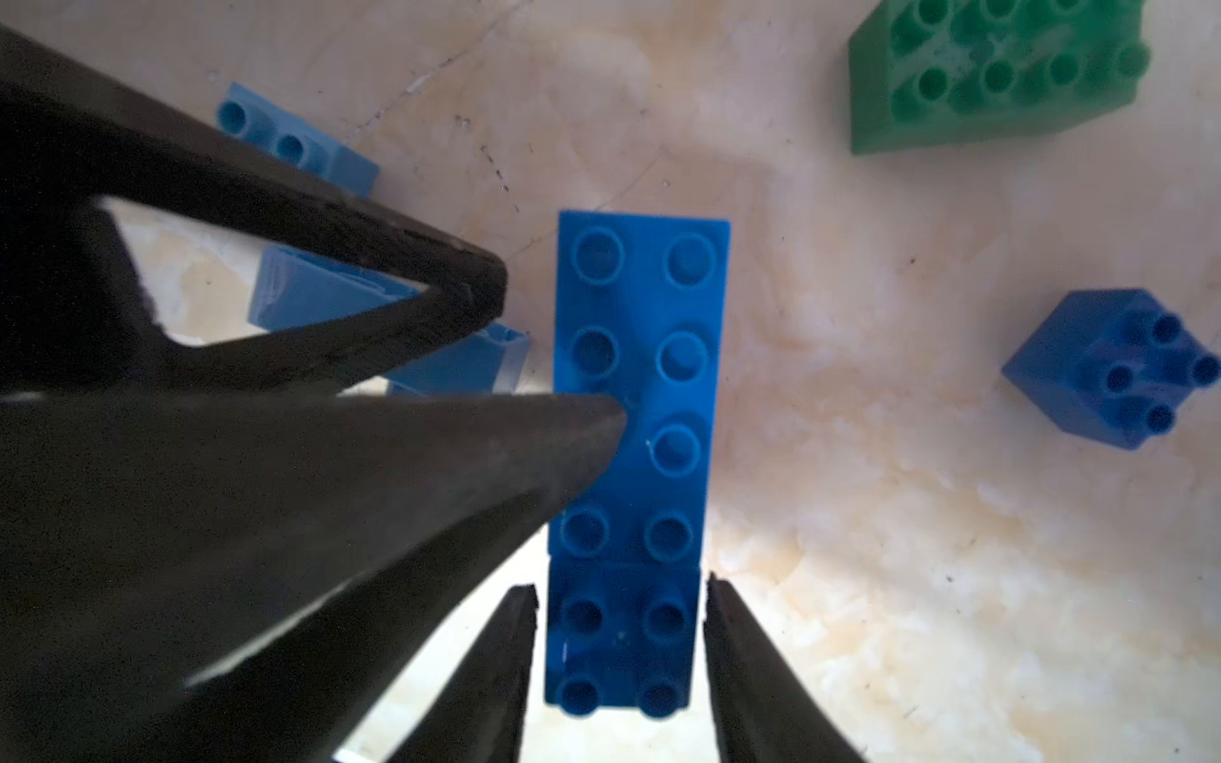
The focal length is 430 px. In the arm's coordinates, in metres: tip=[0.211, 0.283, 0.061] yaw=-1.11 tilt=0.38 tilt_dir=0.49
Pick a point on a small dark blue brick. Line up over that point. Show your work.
Small dark blue brick: pixel (620, 647)
Spot straight below the gripper: (615, 620)
Error right in the image ≈ 0.001 m
Error up in the image ≈ 0.002 m
Image right, in the arm's axes = (cos(yaw), sin(yaw)) = (cos(-1.11), sin(-1.11)) = (0.445, -0.896)
Image up, in the arm's axes = (-sin(yaw), cos(yaw)) = (0.896, 0.445)
Move = error right × image right + error up × image up = 0.001 × (0.445, -0.896) + 0.002 × (0.896, 0.445) = (0.002, 0.000) m
New position = tip + move = (0.211, 0.283) + (0.002, 0.000) = (0.213, 0.283) m
Distance to move = √(0.002² + 0.000²) = 0.002 m
Lined up before the move (within 0.02 m)? 0.002 < 0.02, so yes
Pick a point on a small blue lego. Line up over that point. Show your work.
Small blue lego: pixel (1117, 369)
Spot straight below the gripper: (615, 620)
Error right in the image ≈ 0.140 m
Error up in the image ≈ 0.051 m
Image right, in the arm's axes = (cos(yaw), sin(yaw)) = (cos(-1.11), sin(-1.11)) = (0.445, -0.896)
Image up, in the arm's axes = (-sin(yaw), cos(yaw)) = (0.896, 0.445)
Move = error right × image right + error up × image up = 0.140 × (0.445, -0.896) + 0.051 × (0.896, 0.445) = (0.108, -0.103) m
New position = tip + move = (0.211, 0.283) + (0.108, -0.103) = (0.319, 0.180) m
Distance to move = √(0.108² + (-0.103)²) = 0.149 m
Lined up before the move (within 0.02 m)? 0.149 ≥ 0.02, so no
